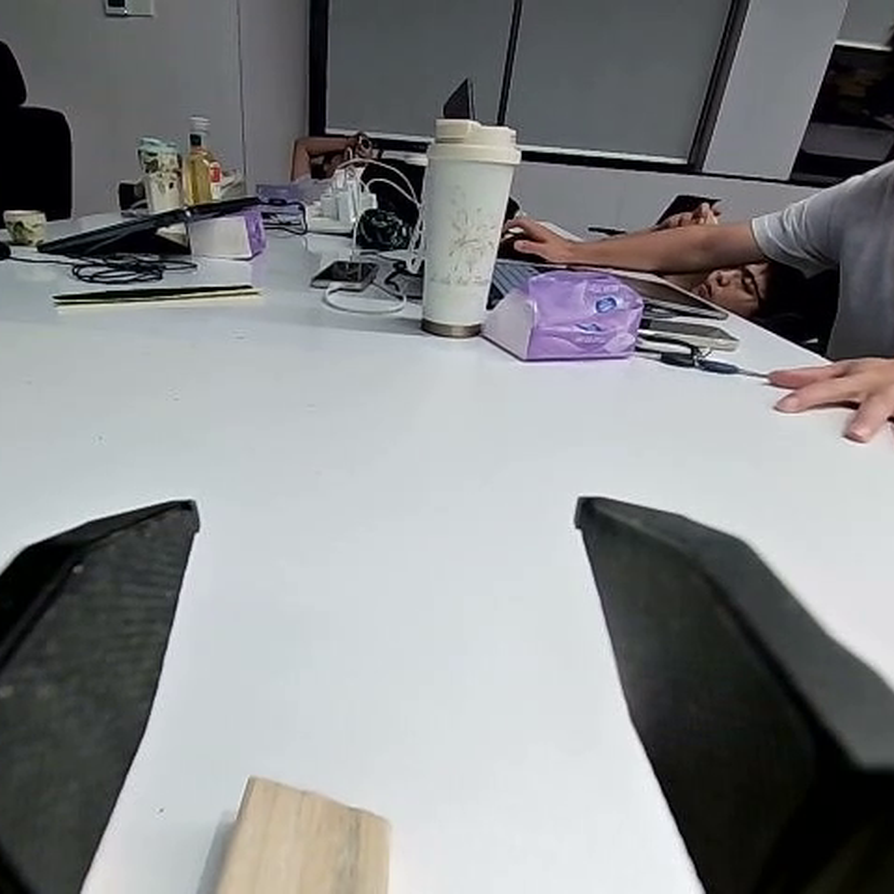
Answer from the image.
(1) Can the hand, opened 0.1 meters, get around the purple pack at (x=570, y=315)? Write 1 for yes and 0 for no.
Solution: 1
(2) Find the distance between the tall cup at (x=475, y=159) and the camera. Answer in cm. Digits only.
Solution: 48.5
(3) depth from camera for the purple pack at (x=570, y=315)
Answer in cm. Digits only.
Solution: 50.0
